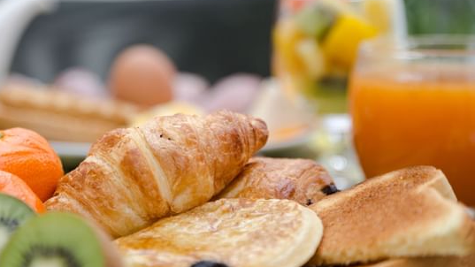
At what distance from the camera does the mandarin orange @ (4, 157) appear? In inches, please. Leave out the unit.
=> 22.8
What's farther from the viewpoint: the drinking glass @ (333, 57) or the croissant @ (158, 169)?
=> drinking glass
